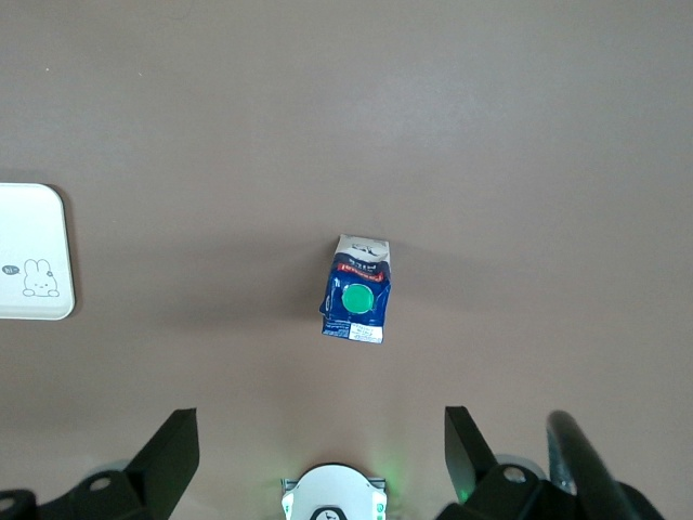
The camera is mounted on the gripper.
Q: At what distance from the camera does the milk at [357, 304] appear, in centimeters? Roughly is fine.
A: It's about 46 centimeters away.
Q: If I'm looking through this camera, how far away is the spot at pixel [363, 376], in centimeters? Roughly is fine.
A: Close to 70 centimeters.
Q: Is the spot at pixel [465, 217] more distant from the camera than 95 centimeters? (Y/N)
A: N
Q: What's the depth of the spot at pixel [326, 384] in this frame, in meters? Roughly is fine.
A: The depth is 0.70 meters.
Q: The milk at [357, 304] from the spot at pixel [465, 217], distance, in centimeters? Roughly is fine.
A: Close to 27 centimeters.
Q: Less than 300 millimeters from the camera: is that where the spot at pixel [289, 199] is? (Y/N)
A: N
